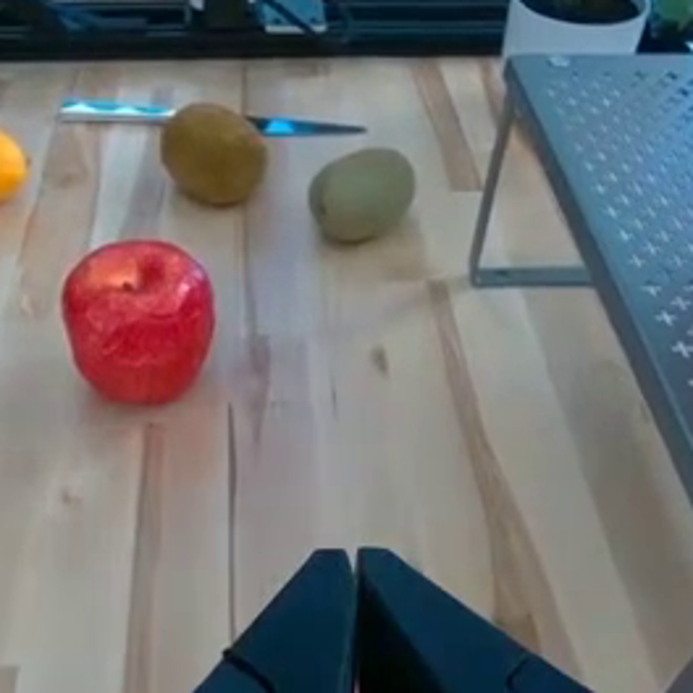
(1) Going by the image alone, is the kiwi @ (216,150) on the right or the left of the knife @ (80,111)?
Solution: right
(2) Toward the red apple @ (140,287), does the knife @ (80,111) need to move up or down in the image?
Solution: down
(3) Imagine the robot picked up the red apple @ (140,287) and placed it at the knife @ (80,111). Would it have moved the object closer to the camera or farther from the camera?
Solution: farther
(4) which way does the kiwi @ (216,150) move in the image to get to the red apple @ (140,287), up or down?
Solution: down
